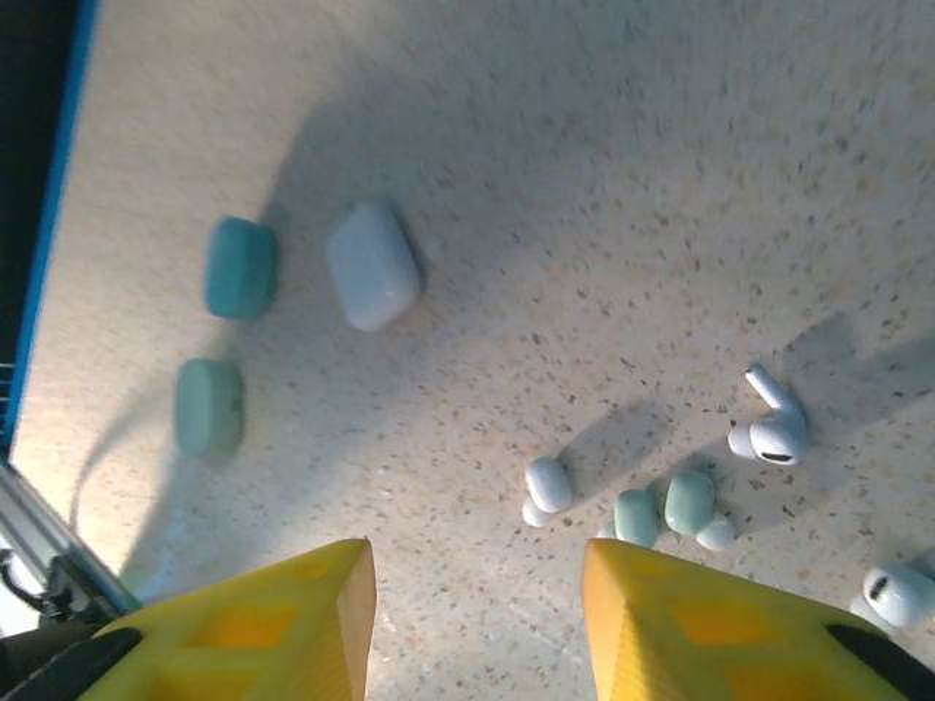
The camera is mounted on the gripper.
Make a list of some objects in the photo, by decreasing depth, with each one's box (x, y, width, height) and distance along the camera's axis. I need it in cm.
white earbud: [728, 364, 81, 100], 17.3 cm
white earbud: [852, 564, 83, 65], 15.4 cm

